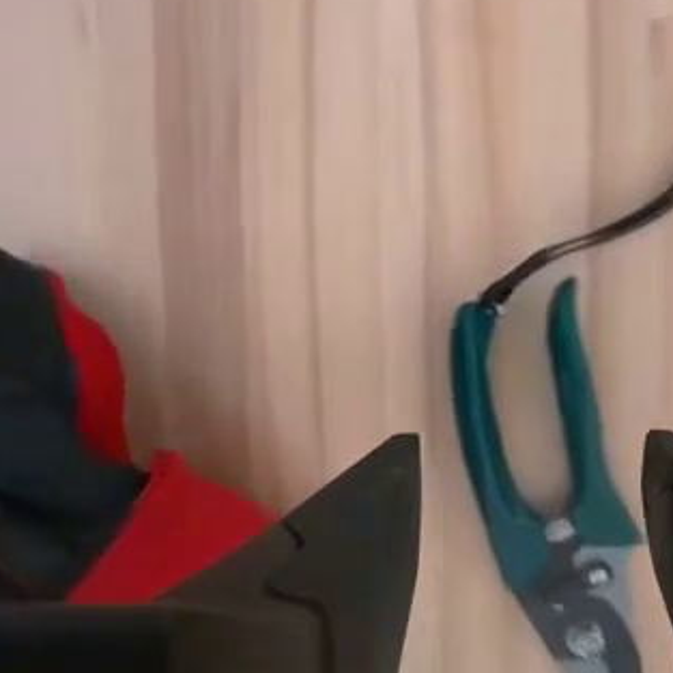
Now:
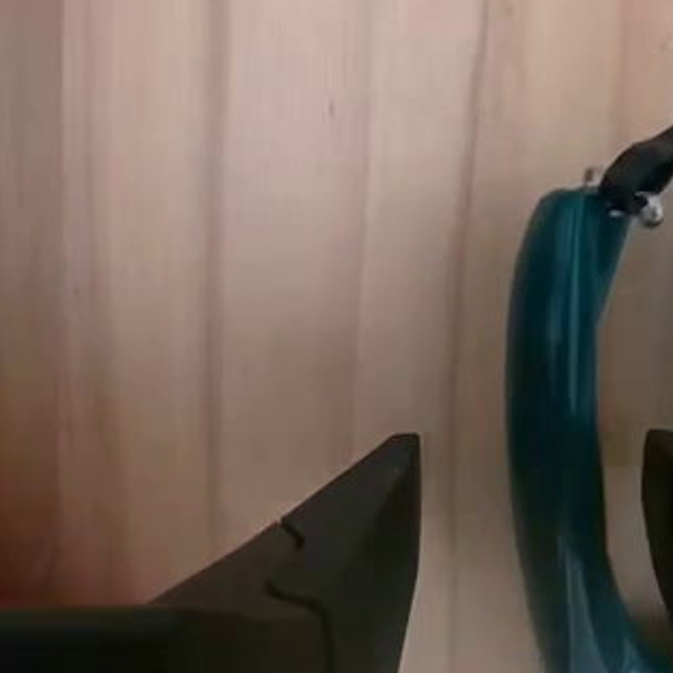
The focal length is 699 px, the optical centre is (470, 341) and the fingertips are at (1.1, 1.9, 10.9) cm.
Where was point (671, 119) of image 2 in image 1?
[514, 258]
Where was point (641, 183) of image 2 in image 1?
[496, 299]
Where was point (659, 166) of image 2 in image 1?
[503, 291]
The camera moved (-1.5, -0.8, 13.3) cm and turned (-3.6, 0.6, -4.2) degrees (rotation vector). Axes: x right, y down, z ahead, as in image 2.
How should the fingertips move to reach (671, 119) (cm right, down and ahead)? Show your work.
Same point in image 1: (514, 258)
Lens distortion: small
With the camera's turn undone = (514, 258) rotated by (3.6, -0.6, 4.2) degrees = (515, 216)
Shift in x = 515 - 671 = -156 px
Pixels from centre = 515 - 470 = 45 px
Depth = (focal length * move right - pixels from centre * move ahead) / shift = (699 * (-1.5) - 45 * 13.3) / (-156) = (-1048.5 - 598.5) / (-156) = -1647 / (-156) = 10.6 cm
Right of the camera = (x - centre x) * depth / focal length = (671 - 470) * 10.6 / 699 = 3.0 cm
Down from the camera = (y - centre y) * depth / focal length = (119 - 341) * 10.6 / 699 = -3.4 cm
Offset = (right, down, depth) - fingertips = (3.0, -3.4, 10.6) - (1.1, 1.9, 10.9) = (1.9, -5.3, -0.3) cm
If I closed now, would that point be between the fingertips? no
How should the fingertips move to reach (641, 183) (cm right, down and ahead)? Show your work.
Same point in image 1: (496, 299)
Lens distortion: small
With the camera's turn undone = (496, 299) rotated by (3.6, -0.6, 4.2) degrees = (493, 257)
Shift in x = 493 - 641 = -148 px
Pixels from centre = 493 - 470 = 23 px
Depth = (focal length * move right - pixels from centre * move ahead) / shift = (699 * (-1.5) - 23 * 13.3) / (-148) = (-1048.5 - 305.9) / (-148) = -1354.4 / (-148) = 9.2 cm
Right of the camera = (x - centre x) * depth / focal length = (641 - 470) * 9.2 / 699 = 2.3 cm
Down from the camera = (y - centre y) * depth / focal length = (183 - 341) * 9.2 / 699 = -2.1 cm
Offset = (right, down, depth) - fingertips = (2.3, -2.1, 9.2) - (1.1, 1.9, 10.9) = (1.2, -4.0, -1.7) cm
If I closed now, would that point be between the fingertips? no
